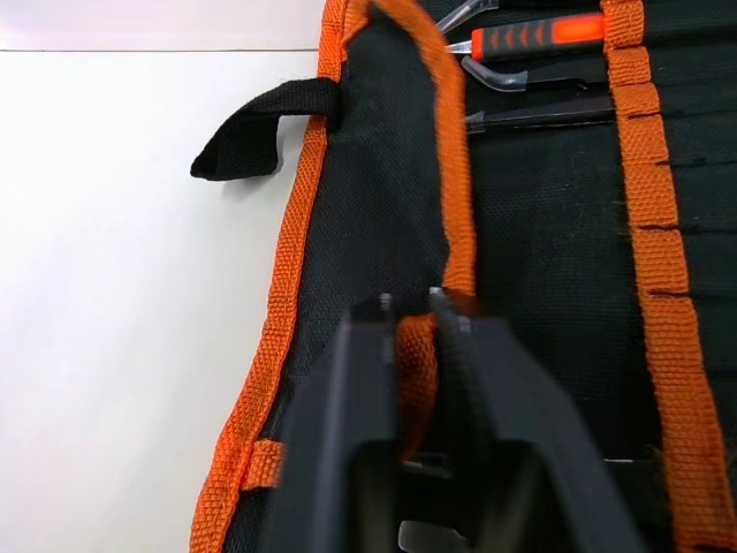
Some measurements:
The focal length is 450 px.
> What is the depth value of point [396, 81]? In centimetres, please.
13.9 centimetres
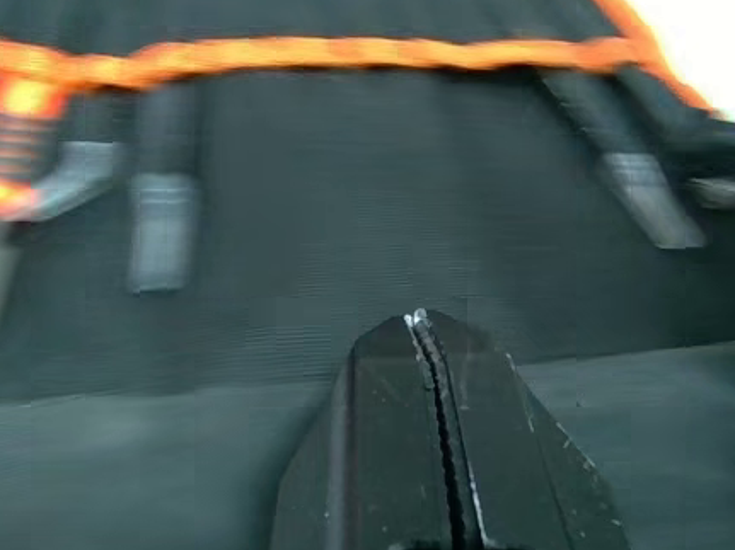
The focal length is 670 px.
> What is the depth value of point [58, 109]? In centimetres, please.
13.6 centimetres
